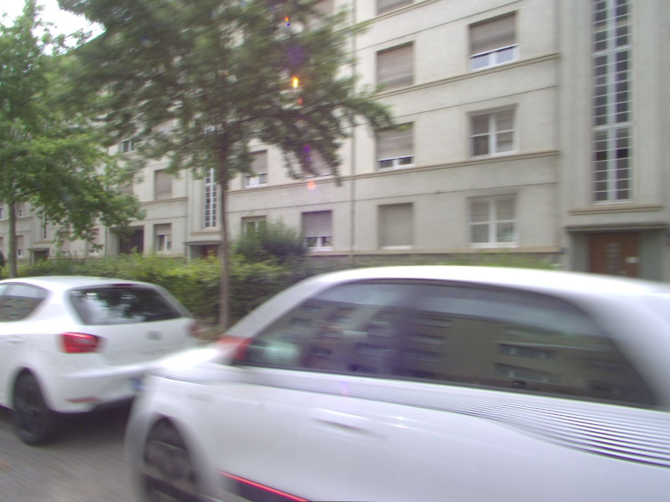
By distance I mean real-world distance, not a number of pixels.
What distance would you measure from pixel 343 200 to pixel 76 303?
1395 cm

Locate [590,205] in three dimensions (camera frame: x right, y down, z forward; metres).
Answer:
(7.95, -1.38, 13.07)

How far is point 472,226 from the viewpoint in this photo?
14681 millimetres

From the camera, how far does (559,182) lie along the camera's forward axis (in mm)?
13366

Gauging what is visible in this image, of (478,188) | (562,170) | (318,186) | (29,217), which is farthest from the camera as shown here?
(29,217)

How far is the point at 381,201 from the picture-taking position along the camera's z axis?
16292 mm

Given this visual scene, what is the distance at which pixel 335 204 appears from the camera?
56.9 feet

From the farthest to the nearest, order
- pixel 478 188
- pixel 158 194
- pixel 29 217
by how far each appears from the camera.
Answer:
pixel 29 217 → pixel 158 194 → pixel 478 188

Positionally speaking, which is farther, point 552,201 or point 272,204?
point 272,204

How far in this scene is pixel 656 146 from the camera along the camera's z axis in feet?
40.1

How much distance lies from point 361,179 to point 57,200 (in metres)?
12.1

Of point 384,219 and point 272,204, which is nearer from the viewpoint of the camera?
point 384,219

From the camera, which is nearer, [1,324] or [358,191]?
[1,324]

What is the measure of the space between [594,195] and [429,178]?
17.1 ft

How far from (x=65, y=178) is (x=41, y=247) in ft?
65.1

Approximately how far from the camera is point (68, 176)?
47.1 ft

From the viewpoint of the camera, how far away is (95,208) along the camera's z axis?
15695 mm

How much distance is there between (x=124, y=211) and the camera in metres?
16.4

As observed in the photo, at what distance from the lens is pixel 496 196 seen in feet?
46.5

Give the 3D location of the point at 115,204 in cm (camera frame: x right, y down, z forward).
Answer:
(-875, -177, 1614)

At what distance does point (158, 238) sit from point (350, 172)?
42.3ft

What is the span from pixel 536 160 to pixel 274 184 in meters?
10.8

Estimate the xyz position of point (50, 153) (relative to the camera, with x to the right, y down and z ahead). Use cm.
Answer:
(-895, -294, 1270)
